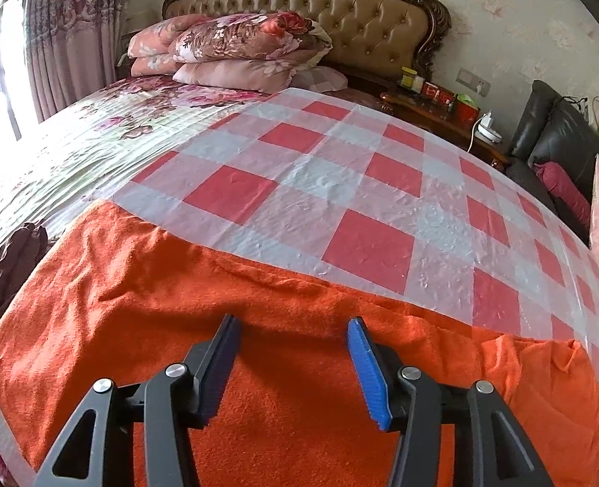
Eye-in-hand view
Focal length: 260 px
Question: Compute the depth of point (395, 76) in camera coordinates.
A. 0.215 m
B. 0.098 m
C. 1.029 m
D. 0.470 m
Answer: C

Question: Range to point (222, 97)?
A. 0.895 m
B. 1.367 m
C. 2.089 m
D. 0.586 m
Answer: A

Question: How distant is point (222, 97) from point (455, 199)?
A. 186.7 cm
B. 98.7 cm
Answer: B

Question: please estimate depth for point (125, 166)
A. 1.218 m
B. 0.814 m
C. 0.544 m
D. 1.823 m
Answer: C

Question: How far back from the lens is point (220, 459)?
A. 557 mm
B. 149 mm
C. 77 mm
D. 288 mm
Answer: C

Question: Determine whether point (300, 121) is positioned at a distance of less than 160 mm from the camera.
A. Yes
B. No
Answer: B

